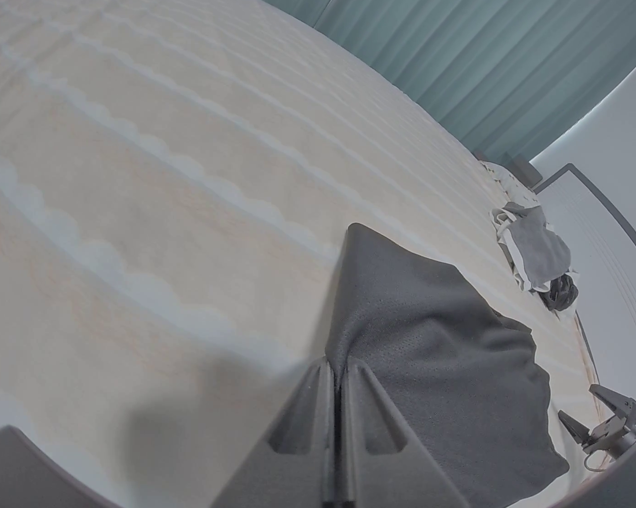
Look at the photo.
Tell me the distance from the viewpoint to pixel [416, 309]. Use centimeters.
Depth: 14.4cm.
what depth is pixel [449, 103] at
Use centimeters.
Somewhere near 119.9cm.
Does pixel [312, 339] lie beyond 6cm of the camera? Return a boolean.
true
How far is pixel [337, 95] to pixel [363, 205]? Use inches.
10.4in or so.
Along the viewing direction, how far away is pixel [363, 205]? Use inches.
8.3in, roughly.
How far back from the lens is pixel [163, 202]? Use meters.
0.116m.
